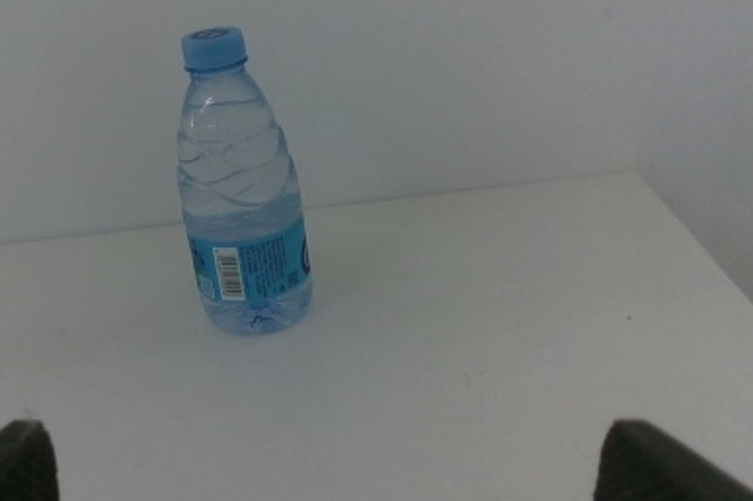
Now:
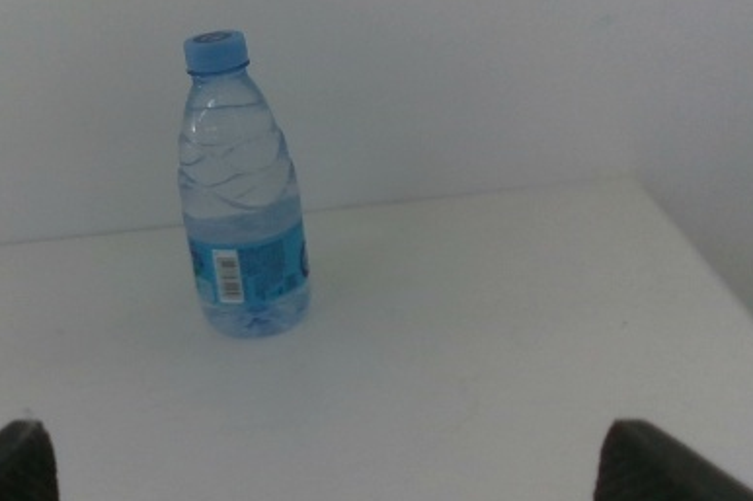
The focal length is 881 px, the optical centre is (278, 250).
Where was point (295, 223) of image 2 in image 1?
[296, 220]
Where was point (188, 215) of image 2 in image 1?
[187, 213]
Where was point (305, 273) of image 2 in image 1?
[306, 270]
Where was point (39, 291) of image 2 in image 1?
[40, 291]
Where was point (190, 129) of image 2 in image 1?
[188, 126]
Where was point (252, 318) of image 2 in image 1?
[254, 316]
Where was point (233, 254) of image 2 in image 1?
[233, 251]
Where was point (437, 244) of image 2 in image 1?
[440, 240]
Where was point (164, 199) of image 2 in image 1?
[165, 197]
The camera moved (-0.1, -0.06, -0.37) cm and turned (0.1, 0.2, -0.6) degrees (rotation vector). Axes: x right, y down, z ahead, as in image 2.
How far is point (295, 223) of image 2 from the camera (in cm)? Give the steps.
In image 1: (296, 220)
Lens distortion: small
Without the rotation = (296, 220) rotated by (-0.1, -0.2, 0.6) degrees = (293, 222)
Shift in x = 293 - 295 = -2 px, too small to triangulate
Depth by eye: about 47.8 cm
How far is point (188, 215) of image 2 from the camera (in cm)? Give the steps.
In image 1: (187, 213)
Lens distortion: small
Without the rotation = (187, 213) rotated by (-0.1, -0.2, 0.6) degrees = (184, 214)
Shift in x = 184 - 188 = -4 px, too small to triangulate
Depth by eye: about 47.1 cm
